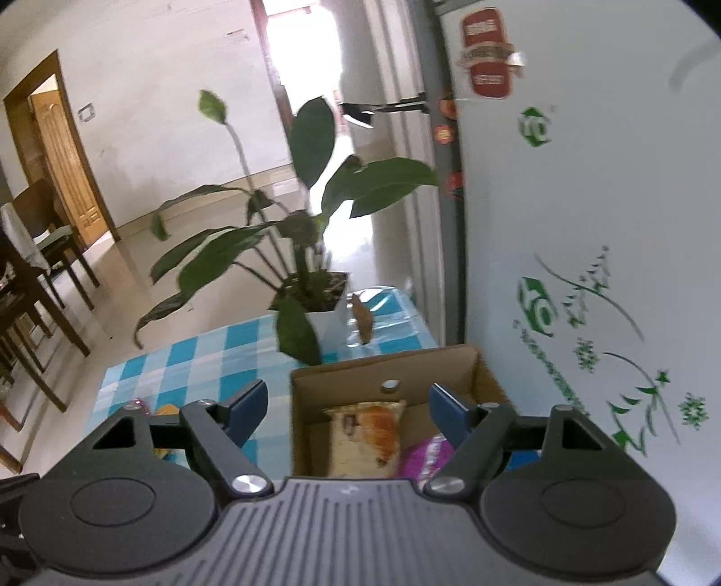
Query: So how far is the surface at (621, 309) from the surface at (459, 296)? Tell me briefly.
Result: Close to 38.9 centimetres.
Query: The surface at (542, 285) is how far from the camera? Tell me briefly.
Result: I'd say 27.8 centimetres.
Query: Can you tell how far the surface at (459, 296) is from the camera? Tell me briefly.
Result: Maybe 56.4 centimetres.
Query: Estimate the camera's range to the surface at (621, 309). Tell me briefly.
Result: 17.5 centimetres from the camera.
Query: Tell me if the surface at (455, 468) is farther away than the surface at (62, 336). Write 1 for yes and 0 for no.
Result: 0
